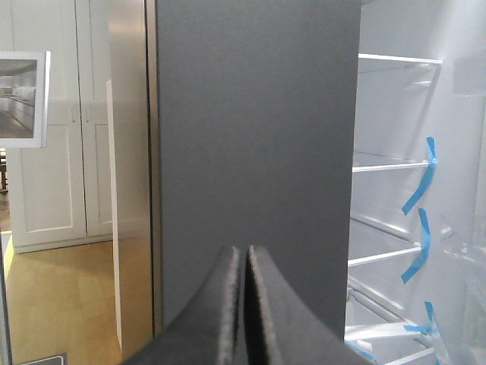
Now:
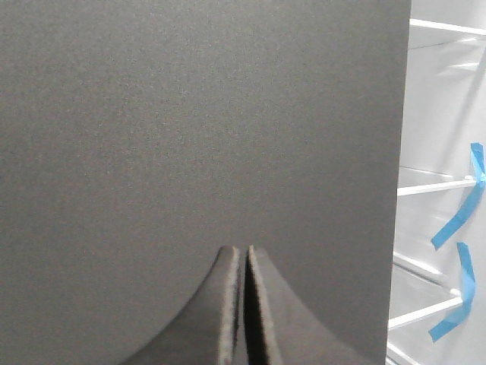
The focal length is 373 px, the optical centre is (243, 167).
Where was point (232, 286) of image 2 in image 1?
on the gripper
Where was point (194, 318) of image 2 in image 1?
on the gripper
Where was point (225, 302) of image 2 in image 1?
on the gripper
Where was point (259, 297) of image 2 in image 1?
on the gripper
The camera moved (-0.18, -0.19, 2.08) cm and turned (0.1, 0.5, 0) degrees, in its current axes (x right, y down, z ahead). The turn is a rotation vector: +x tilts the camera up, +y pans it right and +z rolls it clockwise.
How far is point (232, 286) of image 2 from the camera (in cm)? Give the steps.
In image 1: it moves with the camera, so can't triangulate
Depth by eye ≈ 8.8 cm
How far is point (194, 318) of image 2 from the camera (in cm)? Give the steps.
In image 1: it moves with the camera, so can't triangulate
Depth by eye ≈ 7.4 cm
